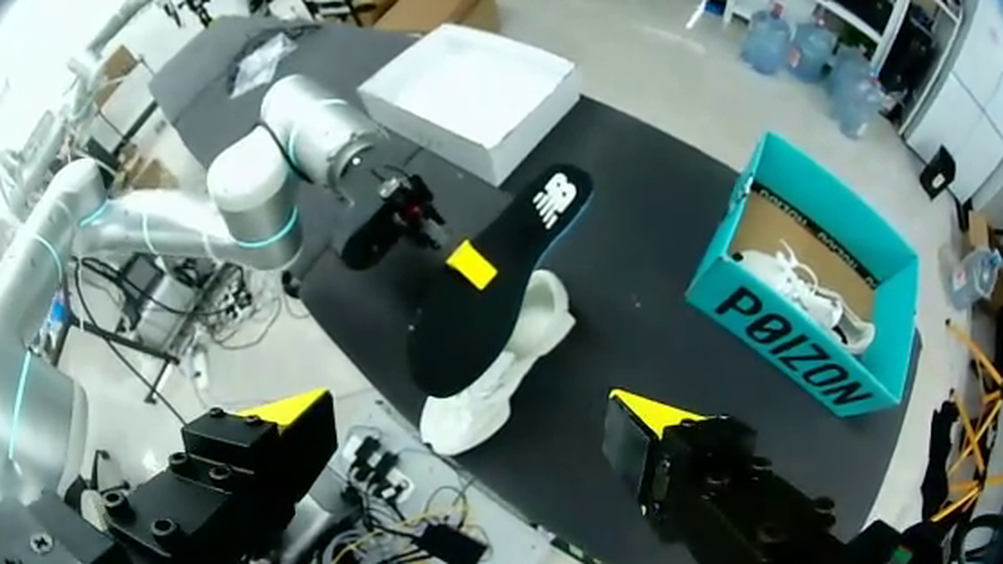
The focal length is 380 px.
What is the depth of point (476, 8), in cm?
194.3
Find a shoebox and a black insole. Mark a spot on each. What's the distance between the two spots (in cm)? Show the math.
Shoebox: pixel (787, 202), depth ~ 52.8 cm
Black insole: pixel (463, 323), depth ~ 33.0 cm
Difference in the image plane ~ 62.0 cm
Depth difference = 52.8 - 33.0 = 19.8 cm
Total distance = sqrt(difference in the image plane**2 + depth difference**2) = sqrt(62.0**2 + 19.8**2) = 65.1 cm
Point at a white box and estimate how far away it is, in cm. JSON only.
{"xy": [476, 98], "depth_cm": 79.9}
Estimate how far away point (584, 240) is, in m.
0.61
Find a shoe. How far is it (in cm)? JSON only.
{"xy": [791, 278], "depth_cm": 42.6}
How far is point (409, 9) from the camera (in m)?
1.84
